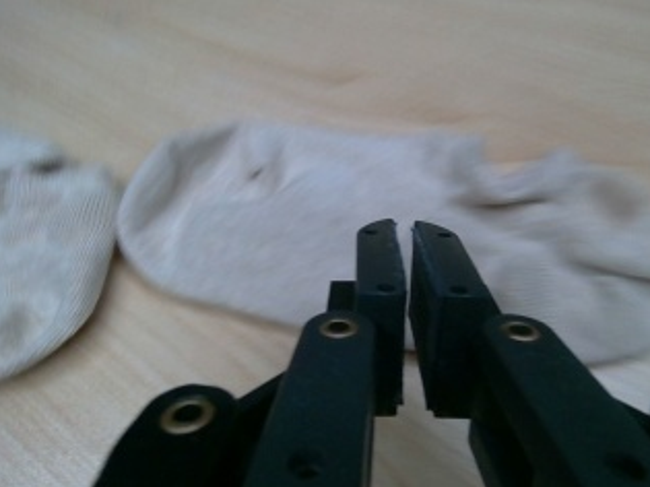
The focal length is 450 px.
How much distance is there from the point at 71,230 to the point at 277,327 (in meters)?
0.075

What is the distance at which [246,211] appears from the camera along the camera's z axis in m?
0.157

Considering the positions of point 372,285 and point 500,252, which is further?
point 500,252

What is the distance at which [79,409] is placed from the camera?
0.424 feet

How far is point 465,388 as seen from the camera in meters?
0.075

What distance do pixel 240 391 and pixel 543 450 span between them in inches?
3.61

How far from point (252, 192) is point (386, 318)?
97 millimetres

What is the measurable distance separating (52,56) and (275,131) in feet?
0.421

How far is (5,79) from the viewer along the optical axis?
217 millimetres

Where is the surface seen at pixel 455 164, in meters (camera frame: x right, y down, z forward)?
(0.046, -0.028, 0.154)

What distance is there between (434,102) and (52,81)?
0.560 ft

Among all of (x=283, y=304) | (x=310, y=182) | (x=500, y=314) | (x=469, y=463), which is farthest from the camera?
(x=310, y=182)

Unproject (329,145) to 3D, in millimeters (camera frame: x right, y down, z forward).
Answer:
(2, -37, 168)

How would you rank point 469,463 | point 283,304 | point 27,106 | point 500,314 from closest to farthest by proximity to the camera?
point 500,314 < point 469,463 < point 283,304 < point 27,106

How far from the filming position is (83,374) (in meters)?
0.135

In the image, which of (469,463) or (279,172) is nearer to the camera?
(469,463)

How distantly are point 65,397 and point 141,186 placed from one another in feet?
0.225

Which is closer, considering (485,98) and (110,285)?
(110,285)

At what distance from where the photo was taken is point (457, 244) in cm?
9.3

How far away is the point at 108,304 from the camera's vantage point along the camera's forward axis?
14.6cm

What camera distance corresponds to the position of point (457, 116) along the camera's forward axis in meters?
0.170

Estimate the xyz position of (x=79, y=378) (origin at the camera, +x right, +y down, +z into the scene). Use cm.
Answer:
(-7.0, 3.9, 13.4)

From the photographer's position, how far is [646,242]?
132 millimetres
